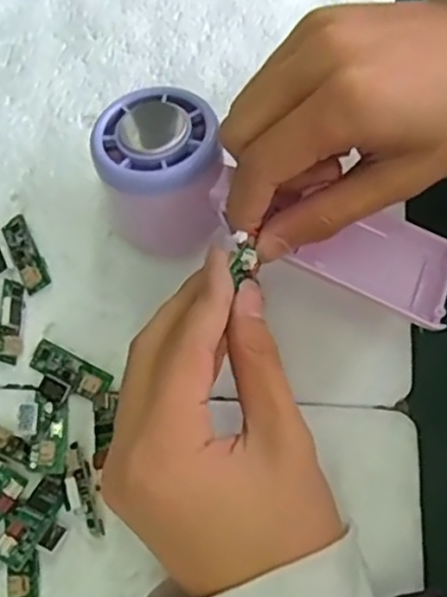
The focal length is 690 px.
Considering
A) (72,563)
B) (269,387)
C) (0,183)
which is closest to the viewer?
(269,387)

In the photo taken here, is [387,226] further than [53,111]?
No

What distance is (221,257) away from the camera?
26.8cm

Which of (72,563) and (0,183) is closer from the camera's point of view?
(72,563)

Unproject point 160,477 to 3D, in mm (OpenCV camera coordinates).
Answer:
(-20, 56, 224)

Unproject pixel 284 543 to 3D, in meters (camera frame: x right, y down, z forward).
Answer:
(0.019, 0.079, 0.232)

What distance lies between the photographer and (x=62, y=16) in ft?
1.211

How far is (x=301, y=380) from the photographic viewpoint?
324mm

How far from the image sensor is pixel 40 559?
0.297 meters

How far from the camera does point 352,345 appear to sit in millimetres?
329

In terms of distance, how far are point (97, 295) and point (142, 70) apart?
0.126 metres

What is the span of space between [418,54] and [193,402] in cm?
14.5

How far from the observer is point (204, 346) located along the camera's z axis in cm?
25.0

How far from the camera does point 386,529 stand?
31.0cm

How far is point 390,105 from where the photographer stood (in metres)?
0.229

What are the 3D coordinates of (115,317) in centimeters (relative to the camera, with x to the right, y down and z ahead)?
(-5.1, 0.8, 32.3)

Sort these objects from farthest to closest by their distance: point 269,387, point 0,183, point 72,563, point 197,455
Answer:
1. point 0,183
2. point 72,563
3. point 269,387
4. point 197,455

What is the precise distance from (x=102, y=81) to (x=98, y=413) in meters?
0.173

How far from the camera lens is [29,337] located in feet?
1.054

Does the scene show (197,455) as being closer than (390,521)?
Yes

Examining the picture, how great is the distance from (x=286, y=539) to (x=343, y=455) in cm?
9.1

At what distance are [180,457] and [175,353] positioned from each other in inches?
1.47

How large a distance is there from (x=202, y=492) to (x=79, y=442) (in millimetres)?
95
